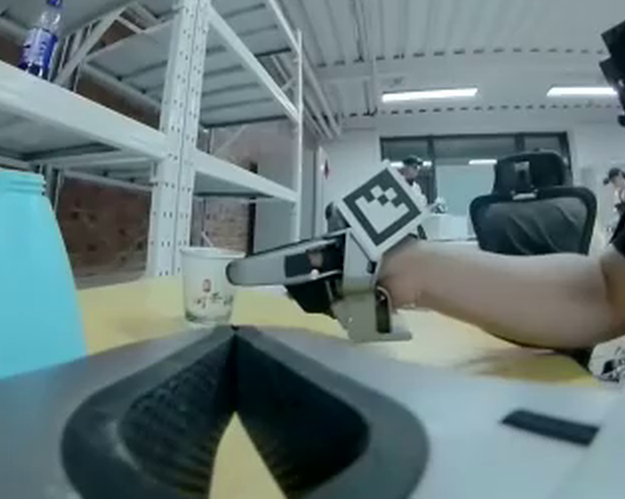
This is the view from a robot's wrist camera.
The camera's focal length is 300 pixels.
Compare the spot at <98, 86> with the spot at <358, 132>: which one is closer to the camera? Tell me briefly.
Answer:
The spot at <98, 86> is closest.
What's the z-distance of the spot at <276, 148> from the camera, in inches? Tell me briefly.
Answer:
126.4 in.
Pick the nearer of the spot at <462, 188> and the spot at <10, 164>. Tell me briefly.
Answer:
The spot at <10, 164>, by the look of it.
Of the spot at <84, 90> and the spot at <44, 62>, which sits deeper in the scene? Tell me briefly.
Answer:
The spot at <84, 90> is the farther one.
